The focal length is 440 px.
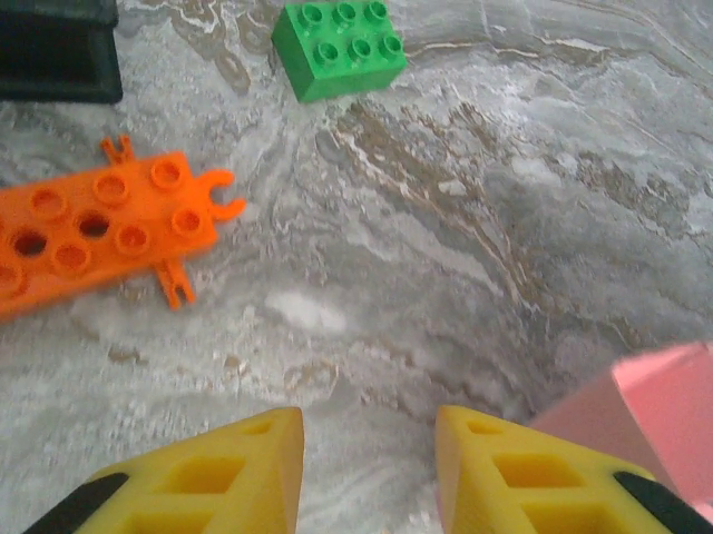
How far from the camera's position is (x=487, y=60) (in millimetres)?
244

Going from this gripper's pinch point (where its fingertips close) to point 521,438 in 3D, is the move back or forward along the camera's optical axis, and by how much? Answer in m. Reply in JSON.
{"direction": "back", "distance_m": 0.020}

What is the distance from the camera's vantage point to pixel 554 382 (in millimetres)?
222

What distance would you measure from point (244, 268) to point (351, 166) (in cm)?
6.6

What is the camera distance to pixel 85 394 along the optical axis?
5.20 inches

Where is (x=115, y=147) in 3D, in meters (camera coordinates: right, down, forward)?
(-0.084, -0.041, 0.148)

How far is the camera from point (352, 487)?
0.165 meters

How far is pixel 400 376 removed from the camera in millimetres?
183

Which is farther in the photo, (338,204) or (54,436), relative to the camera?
(338,204)

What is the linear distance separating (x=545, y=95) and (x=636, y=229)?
0.106 metres

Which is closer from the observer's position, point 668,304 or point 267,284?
point 267,284

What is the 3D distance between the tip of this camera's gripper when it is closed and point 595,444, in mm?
73

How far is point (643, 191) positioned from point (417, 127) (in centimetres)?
18.2

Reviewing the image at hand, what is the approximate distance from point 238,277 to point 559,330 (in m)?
0.169

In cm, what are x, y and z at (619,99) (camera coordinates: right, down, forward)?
(17.9, -11.7, 30.0)

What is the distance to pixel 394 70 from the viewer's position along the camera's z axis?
19.1 cm

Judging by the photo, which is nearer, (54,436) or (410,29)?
(54,436)

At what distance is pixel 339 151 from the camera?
189mm

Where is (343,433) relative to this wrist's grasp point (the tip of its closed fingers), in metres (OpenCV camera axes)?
(-0.008, 0.028, 0.074)

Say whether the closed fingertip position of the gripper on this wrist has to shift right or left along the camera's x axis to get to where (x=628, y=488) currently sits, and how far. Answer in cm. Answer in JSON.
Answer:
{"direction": "right", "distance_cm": 3.5}

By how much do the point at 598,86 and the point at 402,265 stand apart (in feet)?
0.689

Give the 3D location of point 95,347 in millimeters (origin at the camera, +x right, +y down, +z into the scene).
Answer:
(-83, 25, 136)

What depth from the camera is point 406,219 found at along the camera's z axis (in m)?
0.199

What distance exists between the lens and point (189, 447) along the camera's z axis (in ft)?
0.234

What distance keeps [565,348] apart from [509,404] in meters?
0.050

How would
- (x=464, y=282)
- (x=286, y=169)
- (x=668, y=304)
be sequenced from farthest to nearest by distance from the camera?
(x=668, y=304) → (x=464, y=282) → (x=286, y=169)

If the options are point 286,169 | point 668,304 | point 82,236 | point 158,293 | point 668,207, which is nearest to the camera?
point 82,236
